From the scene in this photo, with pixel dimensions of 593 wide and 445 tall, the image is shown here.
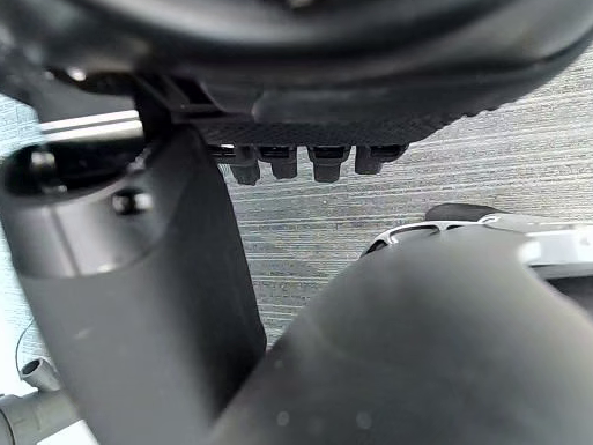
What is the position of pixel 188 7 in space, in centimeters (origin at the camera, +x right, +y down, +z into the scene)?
(-1.3, -2.5, 4.4)

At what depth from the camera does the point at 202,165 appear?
0.07m

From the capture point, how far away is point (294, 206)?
67.3cm

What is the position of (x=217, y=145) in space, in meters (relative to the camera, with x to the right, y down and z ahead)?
(-0.019, -0.019, 0.088)

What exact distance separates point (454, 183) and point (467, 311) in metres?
0.52

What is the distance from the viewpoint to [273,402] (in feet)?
0.21

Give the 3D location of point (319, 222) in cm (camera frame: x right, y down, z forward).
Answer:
(4.2, 0.1, 65.2)

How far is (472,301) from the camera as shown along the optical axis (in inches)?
3.37

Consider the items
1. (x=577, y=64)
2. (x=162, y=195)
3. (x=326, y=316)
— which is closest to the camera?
(x=162, y=195)

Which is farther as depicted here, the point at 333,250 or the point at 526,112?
the point at 333,250

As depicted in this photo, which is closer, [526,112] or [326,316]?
[326,316]

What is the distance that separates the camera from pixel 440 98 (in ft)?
0.19

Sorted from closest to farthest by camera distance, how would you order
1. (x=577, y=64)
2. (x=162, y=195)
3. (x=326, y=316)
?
(x=162, y=195) → (x=326, y=316) → (x=577, y=64)

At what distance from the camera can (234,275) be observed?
0.231 feet

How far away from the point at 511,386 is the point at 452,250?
40 millimetres

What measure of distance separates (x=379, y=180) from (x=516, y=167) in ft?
0.67

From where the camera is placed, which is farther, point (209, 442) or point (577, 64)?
point (577, 64)

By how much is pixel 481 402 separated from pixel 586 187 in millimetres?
566

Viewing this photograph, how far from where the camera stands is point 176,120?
67 mm

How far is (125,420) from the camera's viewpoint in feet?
0.19

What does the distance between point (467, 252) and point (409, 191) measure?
0.51 metres

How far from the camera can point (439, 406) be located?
0.207 feet

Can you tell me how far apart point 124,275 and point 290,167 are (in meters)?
0.09
